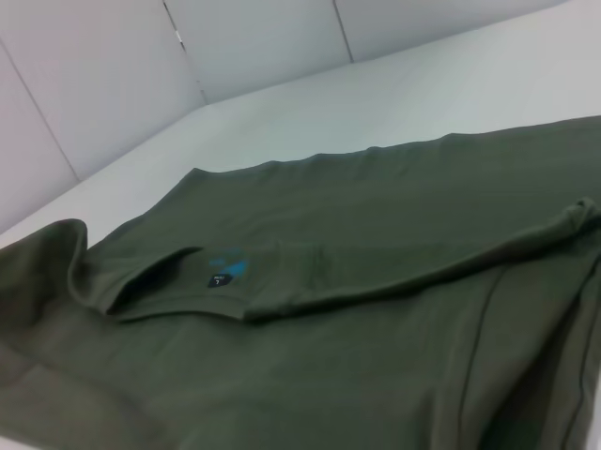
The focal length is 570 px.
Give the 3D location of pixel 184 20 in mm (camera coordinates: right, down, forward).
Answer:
(-260, -443, 1228)

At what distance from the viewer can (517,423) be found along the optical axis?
0.753 ft

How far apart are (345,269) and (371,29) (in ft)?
2.499

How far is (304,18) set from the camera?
43.00 inches

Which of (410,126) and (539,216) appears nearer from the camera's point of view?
(539,216)

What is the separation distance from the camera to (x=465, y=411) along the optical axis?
0.241 meters

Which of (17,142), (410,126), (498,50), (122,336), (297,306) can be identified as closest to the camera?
(297,306)

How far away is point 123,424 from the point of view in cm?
31.9

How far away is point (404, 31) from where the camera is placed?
1013mm

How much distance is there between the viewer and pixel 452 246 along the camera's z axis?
368 millimetres

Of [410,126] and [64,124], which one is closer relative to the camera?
[410,126]

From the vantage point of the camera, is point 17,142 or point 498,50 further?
point 17,142

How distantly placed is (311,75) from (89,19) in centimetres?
43.4

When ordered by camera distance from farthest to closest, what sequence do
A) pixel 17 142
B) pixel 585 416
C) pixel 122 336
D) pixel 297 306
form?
1. pixel 17 142
2. pixel 122 336
3. pixel 297 306
4. pixel 585 416

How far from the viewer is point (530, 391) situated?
9.50 inches

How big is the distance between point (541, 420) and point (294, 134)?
24.16 inches

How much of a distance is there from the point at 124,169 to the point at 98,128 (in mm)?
147

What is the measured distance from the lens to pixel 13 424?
362mm

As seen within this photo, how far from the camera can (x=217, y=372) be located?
13.15 inches

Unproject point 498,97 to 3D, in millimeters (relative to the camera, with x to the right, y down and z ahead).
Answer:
(206, -138, 613)

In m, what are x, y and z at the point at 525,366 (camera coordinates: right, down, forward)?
(0.097, 0.062, 0.253)

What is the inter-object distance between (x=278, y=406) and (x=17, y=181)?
830mm

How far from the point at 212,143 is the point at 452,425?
2.490 ft
